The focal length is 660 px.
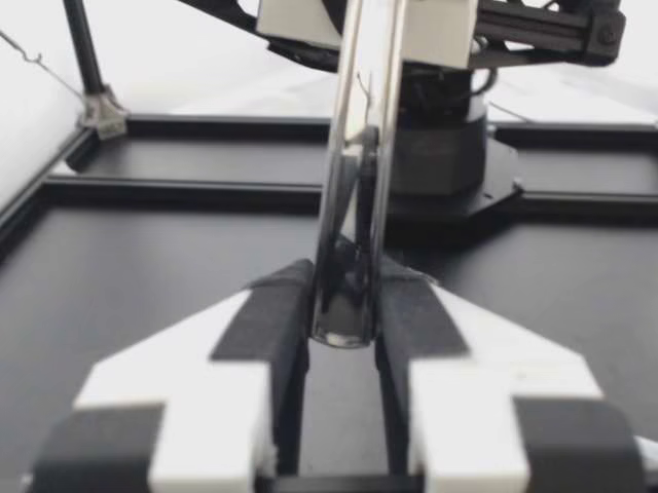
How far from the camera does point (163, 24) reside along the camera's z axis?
3.190ft

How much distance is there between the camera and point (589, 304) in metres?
0.559

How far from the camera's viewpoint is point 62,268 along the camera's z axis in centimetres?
63.5

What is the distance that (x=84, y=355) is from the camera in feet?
1.750

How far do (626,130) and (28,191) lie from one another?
2.322 feet

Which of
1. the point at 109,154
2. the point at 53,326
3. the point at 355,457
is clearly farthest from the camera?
the point at 109,154

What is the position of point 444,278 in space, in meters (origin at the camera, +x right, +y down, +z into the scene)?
(0.087, 0.033, 0.598)

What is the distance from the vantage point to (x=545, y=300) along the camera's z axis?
1.855 ft

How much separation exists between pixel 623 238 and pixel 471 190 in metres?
0.154

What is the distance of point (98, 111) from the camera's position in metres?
0.861

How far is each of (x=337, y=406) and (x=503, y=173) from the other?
0.347 metres

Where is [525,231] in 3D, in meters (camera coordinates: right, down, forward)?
(0.176, -0.011, 0.655)

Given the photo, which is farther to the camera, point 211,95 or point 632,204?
point 211,95

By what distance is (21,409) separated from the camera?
486mm

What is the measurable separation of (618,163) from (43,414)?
646mm

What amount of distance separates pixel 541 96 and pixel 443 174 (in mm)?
370

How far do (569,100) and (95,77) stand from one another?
0.641m

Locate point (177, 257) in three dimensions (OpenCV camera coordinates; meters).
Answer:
(-0.168, 0.014, 0.643)

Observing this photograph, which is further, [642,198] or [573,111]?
[573,111]

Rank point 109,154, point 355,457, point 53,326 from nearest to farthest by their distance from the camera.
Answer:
point 355,457
point 53,326
point 109,154

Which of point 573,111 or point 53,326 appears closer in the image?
point 53,326

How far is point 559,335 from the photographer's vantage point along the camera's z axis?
0.529 metres

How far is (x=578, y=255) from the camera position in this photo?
0.619m
